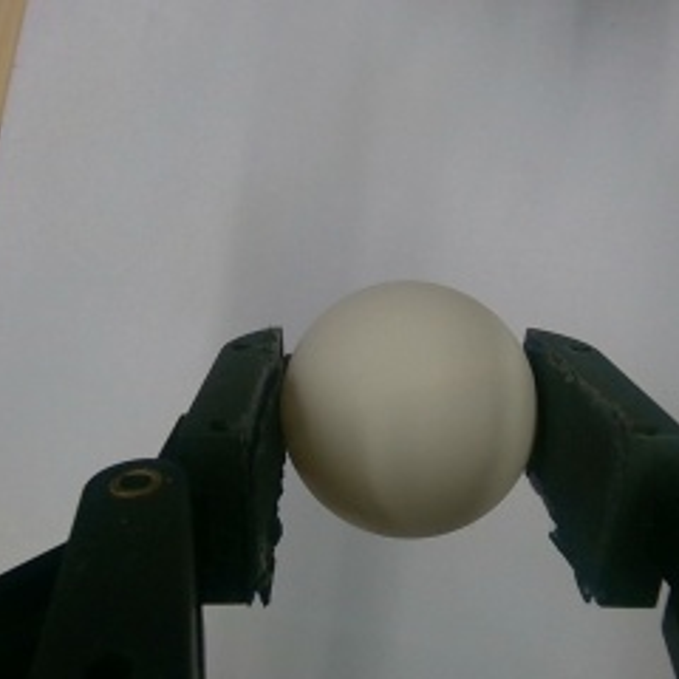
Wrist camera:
Test: the white ball width greater than 2cm? (Y/N) Answer: Y.
